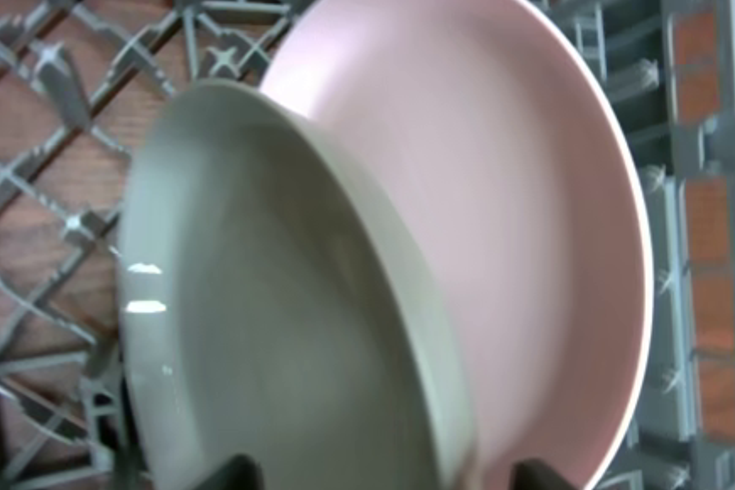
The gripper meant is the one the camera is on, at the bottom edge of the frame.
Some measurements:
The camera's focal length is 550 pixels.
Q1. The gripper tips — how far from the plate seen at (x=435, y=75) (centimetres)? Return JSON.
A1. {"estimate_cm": 12.8}

